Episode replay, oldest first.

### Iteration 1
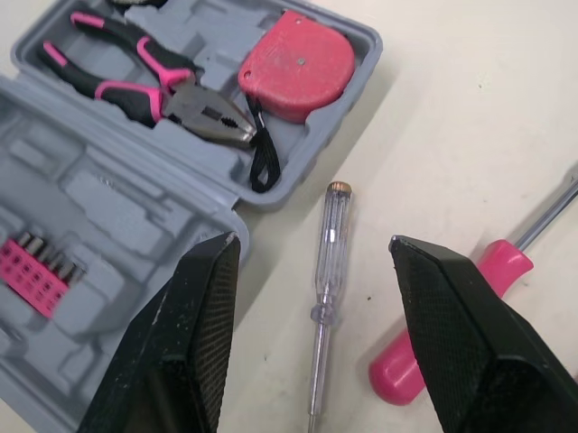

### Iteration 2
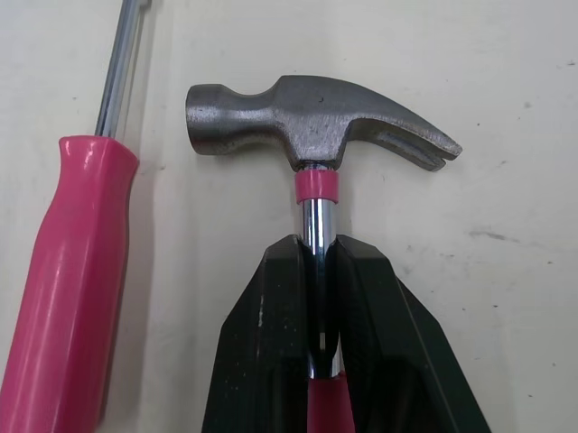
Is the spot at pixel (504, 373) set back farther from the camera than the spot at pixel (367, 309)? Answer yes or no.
Yes.
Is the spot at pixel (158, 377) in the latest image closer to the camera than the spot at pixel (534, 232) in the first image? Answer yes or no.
Yes.
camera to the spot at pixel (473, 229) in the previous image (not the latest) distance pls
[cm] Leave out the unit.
17.5
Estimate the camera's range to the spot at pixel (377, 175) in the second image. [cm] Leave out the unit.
10.7
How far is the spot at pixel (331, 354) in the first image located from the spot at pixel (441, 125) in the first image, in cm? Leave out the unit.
13.4
